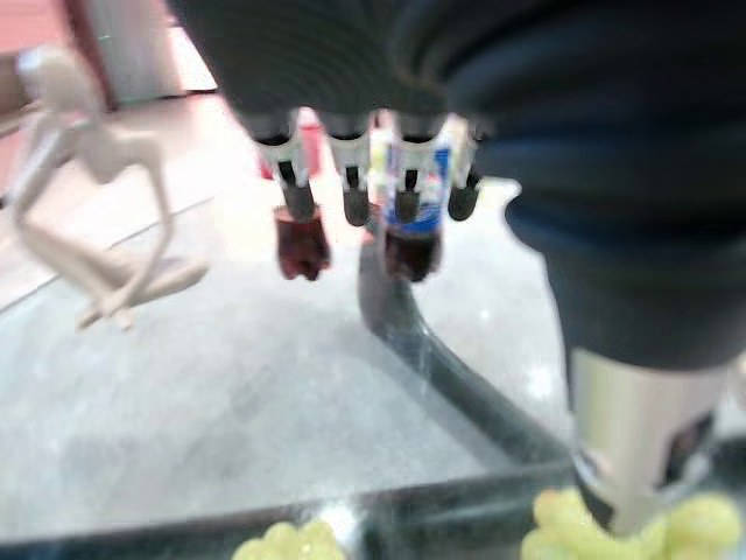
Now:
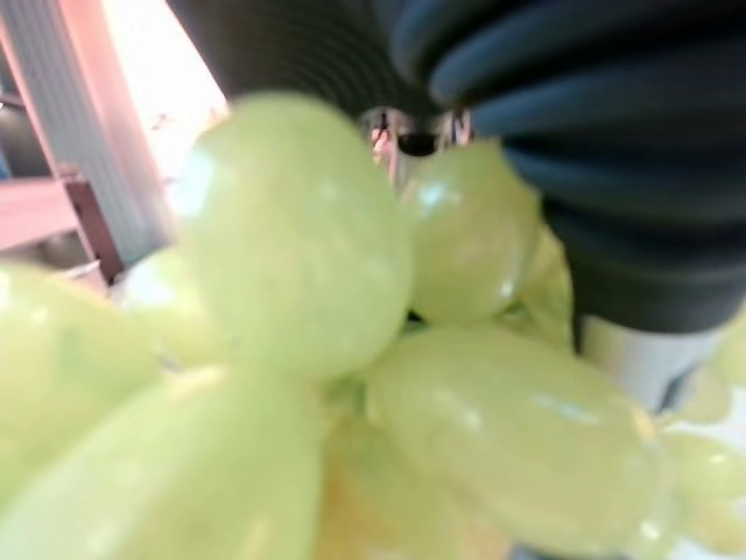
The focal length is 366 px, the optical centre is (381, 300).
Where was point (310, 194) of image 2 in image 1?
out of view
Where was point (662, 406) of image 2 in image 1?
on the gripper
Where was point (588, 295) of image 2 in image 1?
on the gripper
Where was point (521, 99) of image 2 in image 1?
moved
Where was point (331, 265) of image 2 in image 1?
out of view
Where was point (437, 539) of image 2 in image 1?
out of view
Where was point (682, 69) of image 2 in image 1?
on the gripper
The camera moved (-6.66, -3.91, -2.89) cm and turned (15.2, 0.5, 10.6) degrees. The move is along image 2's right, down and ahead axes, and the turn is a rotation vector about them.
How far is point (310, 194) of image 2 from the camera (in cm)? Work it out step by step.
In image 1: out of view, so can't triangulate
Estimated depth ~ 5.5 cm
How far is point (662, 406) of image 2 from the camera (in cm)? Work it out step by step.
In image 1: it moves with the camera, so can't triangulate
Estimated depth ~ 7.0 cm
